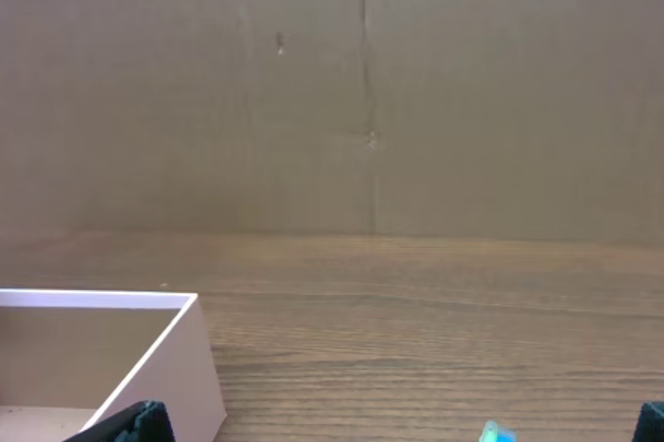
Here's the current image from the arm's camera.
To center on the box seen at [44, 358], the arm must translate left.
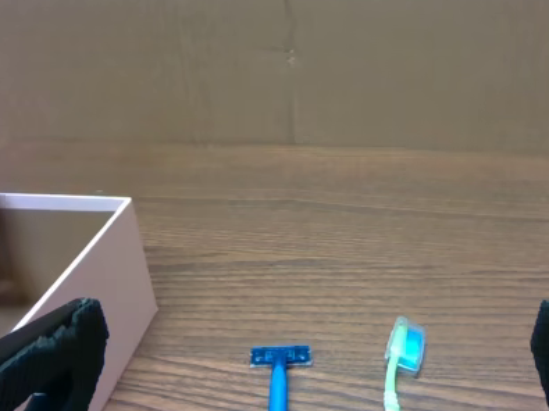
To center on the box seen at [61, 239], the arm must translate left.
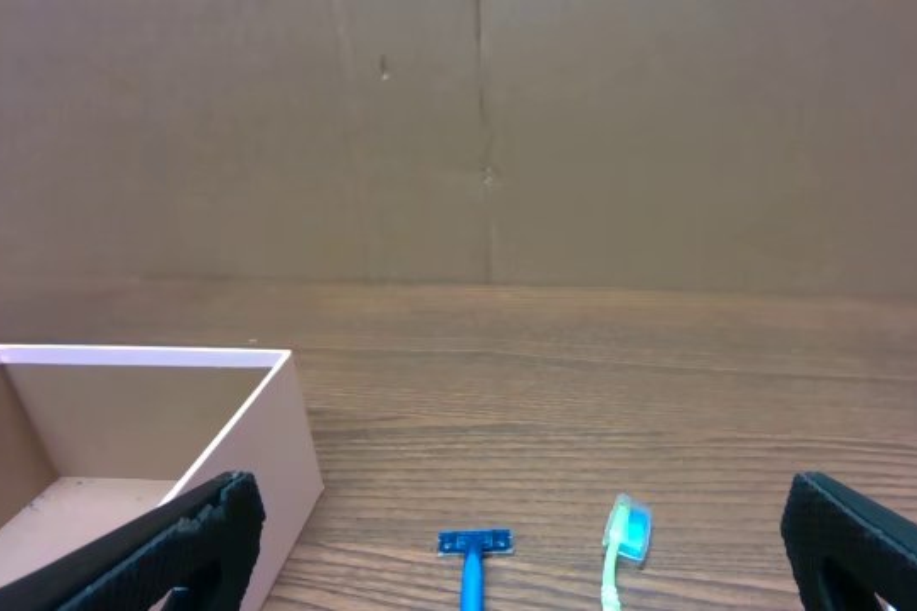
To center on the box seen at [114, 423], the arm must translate left.
